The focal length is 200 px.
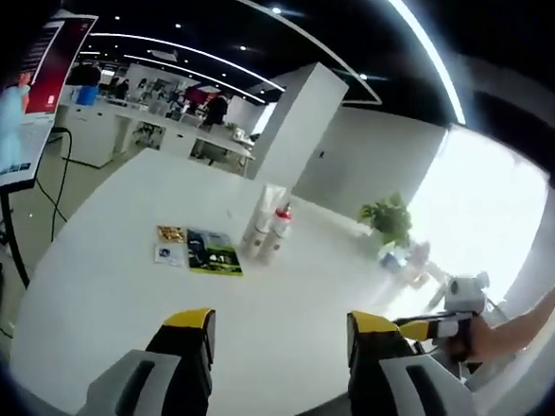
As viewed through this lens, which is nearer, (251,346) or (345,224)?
(251,346)

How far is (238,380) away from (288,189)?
305.7cm

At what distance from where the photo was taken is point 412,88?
197.3 centimetres

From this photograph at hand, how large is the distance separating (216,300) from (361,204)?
2.78m

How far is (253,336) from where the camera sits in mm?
278

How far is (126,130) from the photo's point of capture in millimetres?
2107

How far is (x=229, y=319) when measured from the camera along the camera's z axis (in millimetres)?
290

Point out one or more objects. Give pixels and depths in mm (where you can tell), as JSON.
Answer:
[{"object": "screen", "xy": [30, 89]}, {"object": "potted plant", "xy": [387, 219], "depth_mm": 1030}, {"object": "glossy table", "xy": [115, 259], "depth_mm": 265}, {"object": "printed leaflet", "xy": [200, 251], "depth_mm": 414}, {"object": "white bench", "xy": [115, 287]}]

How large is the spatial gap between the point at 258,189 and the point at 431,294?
50.29 inches

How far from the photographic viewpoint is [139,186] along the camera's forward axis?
526 mm

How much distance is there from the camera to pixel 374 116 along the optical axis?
2.90 meters

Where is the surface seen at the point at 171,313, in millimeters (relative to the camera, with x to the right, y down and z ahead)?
(-164, 157, 244)

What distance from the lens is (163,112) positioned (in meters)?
3.28

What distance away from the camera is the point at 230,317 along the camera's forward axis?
29.5 cm

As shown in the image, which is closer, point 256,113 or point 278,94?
point 278,94

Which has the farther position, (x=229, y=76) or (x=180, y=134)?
(x=229, y=76)

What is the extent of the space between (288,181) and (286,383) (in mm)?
2997

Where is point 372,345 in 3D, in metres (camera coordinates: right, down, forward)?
(0.040, 0.058, 0.063)
